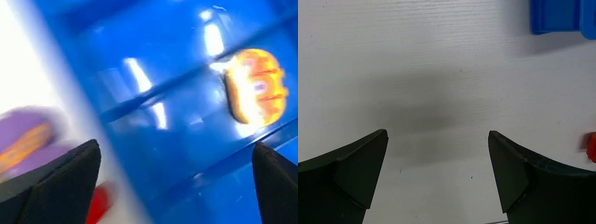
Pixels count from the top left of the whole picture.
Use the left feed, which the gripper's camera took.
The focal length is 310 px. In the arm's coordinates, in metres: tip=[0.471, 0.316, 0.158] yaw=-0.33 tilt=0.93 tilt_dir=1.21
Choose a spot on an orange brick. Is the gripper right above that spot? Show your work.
Orange brick: at (256, 85)
Where the gripper would land: (176, 138)
Error right in the image ≈ 0.066 m
Error up in the image ≈ 0.046 m
Image right, in the arm's axes = (cos(yaw), sin(yaw)) = (cos(-0.33), sin(-0.33)) = (0.946, -0.324)
Image up, in the arm's axes = (-sin(yaw), cos(yaw)) = (0.324, 0.946)
Move = error right × image right + error up × image up = 0.066 × (0.946, -0.324) + 0.046 × (0.324, 0.946) = (0.077, 0.022) m
New position = tip + move = (0.471, 0.316) + (0.077, 0.022) = (0.548, 0.338) m
Length of the move = √(0.077² + 0.022²) = 0.080 m
Lined up (within 0.02 m)? 0.080 ≥ 0.02, so no
